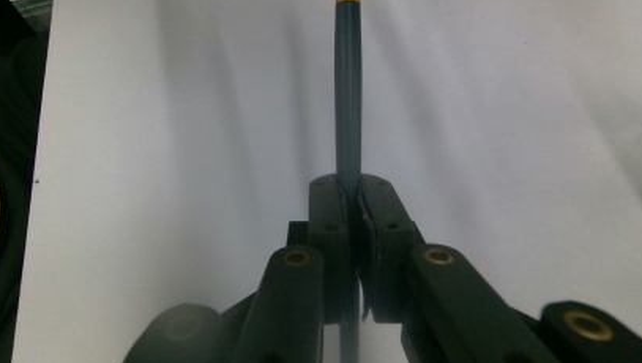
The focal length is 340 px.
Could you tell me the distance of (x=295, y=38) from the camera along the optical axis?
194 millimetres

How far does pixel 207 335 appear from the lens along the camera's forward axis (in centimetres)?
5.3

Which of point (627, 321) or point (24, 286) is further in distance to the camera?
point (24, 286)

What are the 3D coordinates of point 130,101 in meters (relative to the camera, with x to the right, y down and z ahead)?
(-0.105, -0.044, 0.187)

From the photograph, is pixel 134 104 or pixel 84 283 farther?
pixel 134 104

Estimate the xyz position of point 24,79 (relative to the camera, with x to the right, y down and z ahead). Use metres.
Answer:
(-0.249, -0.086, 0.285)

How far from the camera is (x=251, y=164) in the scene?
0.556ft

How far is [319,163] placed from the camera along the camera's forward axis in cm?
16.7

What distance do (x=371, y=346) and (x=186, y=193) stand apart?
0.108 metres

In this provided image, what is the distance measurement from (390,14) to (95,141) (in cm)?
17.6

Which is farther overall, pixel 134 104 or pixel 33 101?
pixel 33 101

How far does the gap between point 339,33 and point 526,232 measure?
0.123 meters

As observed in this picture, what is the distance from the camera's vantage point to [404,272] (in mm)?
74

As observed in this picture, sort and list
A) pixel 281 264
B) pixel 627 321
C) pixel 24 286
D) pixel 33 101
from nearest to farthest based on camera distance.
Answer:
pixel 281 264 < pixel 627 321 < pixel 24 286 < pixel 33 101

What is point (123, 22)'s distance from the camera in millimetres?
207

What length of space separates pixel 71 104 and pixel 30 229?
2.78 inches

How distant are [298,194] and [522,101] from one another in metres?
0.121

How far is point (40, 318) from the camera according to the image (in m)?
0.151

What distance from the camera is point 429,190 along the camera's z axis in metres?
0.159

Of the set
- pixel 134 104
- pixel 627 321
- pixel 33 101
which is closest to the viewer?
pixel 627 321

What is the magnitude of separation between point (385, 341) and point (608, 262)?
9.9 cm

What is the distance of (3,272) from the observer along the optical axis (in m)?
0.220

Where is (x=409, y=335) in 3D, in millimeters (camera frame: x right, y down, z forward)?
(19, 33, 74)
